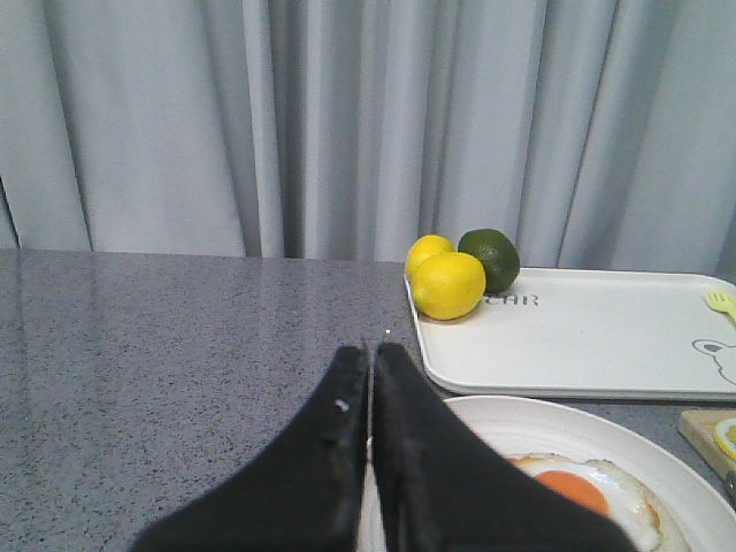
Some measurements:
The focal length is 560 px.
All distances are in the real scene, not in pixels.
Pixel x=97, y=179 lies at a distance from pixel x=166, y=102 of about 14.5 cm.
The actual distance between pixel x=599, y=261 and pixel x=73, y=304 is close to 65.4 cm.
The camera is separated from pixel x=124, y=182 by 70.9 cm.
